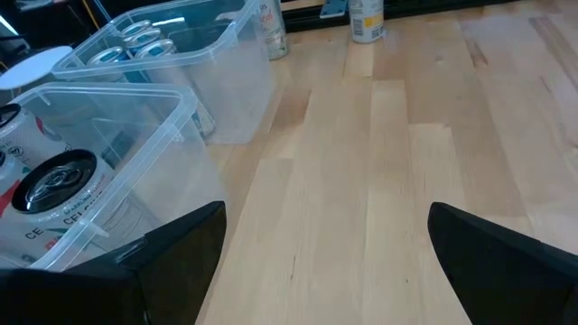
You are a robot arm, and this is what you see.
pixel 94,120 depth - 351 millimetres
camera-to-pixel 14,212 distance - 187 millimetres
pixel 150,13 z-depth - 467 millimetres
pixel 221,241 camera depth - 104 millimetres
pixel 140,129 depth estimate - 328 millimetres
